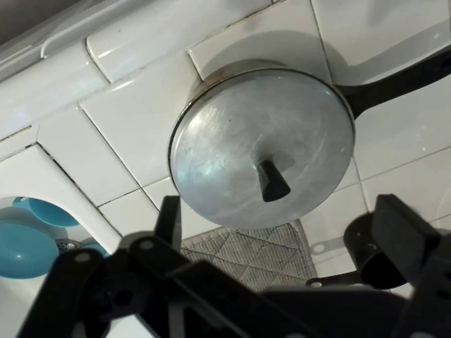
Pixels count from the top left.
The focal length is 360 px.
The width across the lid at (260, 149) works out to 15.0 centimetres.
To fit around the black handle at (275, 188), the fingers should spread 1.8 centimetres.
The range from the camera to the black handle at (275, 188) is 26.9 centimetres.
